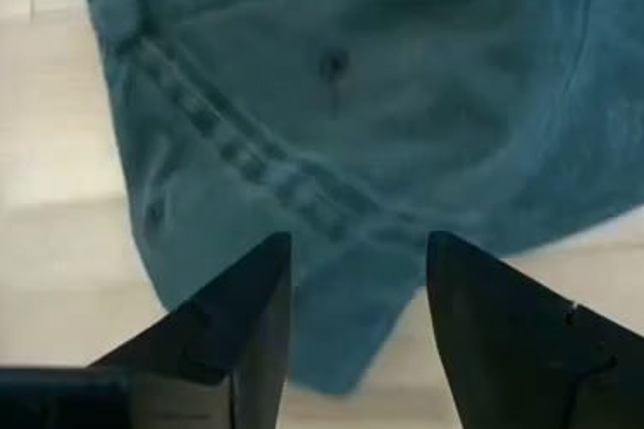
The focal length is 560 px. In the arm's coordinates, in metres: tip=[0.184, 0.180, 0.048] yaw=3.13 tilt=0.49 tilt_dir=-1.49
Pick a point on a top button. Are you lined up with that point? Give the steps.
Top button: at (117, 9)
Where the gripper would land: (338, 252)
Error right in the picture ≈ -0.066 m
Error up in the picture ≈ 0.073 m
Picture right, in the arm's axes = (cos(yaw), sin(yaw)) = (cos(3.13), sin(3.13)) = (-1.000, 0.012)
Picture up, in the arm's axes = (-sin(yaw), cos(yaw)) = (-0.012, -1.000)
Move = error right × picture right + error up × picture up = -0.066 × (-1.000, 0.012) + 0.073 × (-0.012, -1.000) = (0.065, -0.074) m
Goal = tip + move = (0.184, 0.180) + (0.065, -0.074) = (0.249, 0.106) m
Distance to move = √(0.065² + (-0.074)²) = 0.098 m
Lined up (within 0.02 m)? 0.098 ≥ 0.02, so no
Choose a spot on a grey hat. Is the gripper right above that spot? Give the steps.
Grey hat: at (446, 37)
Where the gripper would land: (338, 252)
Error right in the picture ≈ 0.029 m
Error up in the picture ≈ 0.056 m
Picture right, in the arm's axes = (cos(yaw), sin(yaw)) = (cos(3.13), sin(3.13)) = (-1.000, 0.012)
Picture up, in the arm's axes = (-sin(yaw), cos(yaw)) = (-0.012, -1.000)
Move = error right × picture right + error up × picture up = 0.029 × (-1.000, 0.012) + 0.056 × (-0.012, -1.000) = (-0.030, -0.056) m
Goal = tip + move = (0.184, 0.180) + (-0.030, -0.056) = (0.154, 0.124) m
Distance to move = √((-0.030)² + (-0.056)²) = 0.064 m
Lined up (within 0.02 m)? 0.064 ≥ 0.02, so no
